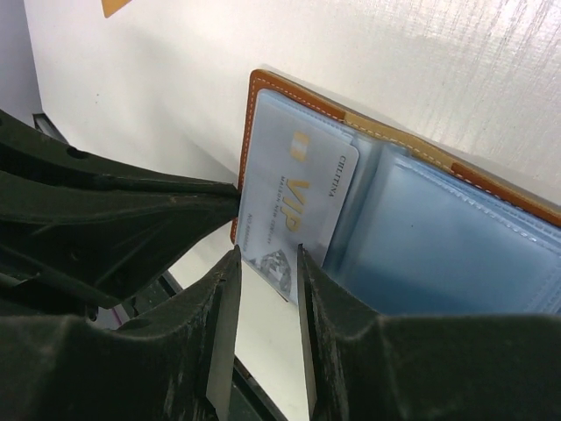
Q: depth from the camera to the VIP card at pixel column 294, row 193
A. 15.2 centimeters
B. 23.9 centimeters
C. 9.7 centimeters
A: A
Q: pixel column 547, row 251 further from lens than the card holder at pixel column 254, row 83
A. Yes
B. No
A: B
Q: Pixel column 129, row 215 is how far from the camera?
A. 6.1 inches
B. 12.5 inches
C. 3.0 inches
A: A
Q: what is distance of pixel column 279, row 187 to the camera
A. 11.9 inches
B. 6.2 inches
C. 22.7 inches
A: B
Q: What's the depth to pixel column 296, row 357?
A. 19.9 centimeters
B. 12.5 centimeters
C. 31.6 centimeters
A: A
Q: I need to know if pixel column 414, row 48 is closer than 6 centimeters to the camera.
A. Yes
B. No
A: B
